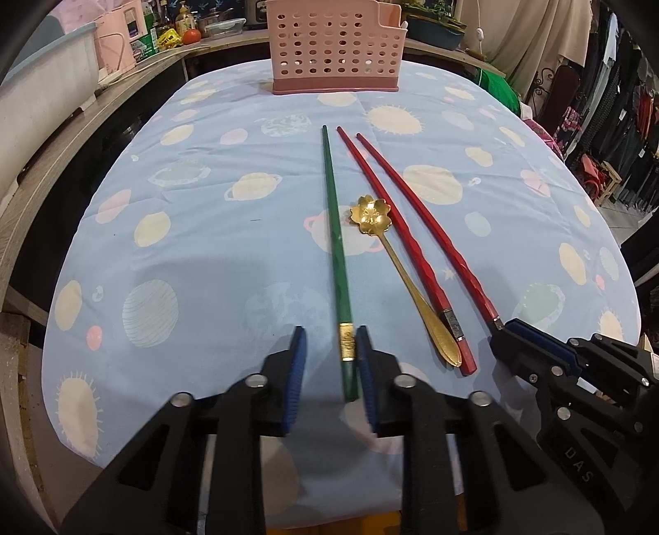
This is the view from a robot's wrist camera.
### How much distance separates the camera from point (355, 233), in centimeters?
16.3 centimeters

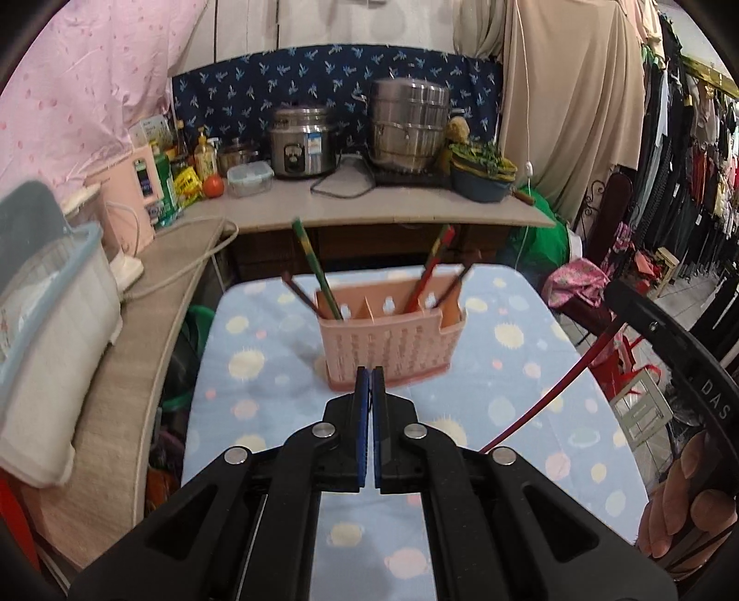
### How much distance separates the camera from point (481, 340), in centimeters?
46.6 centimeters

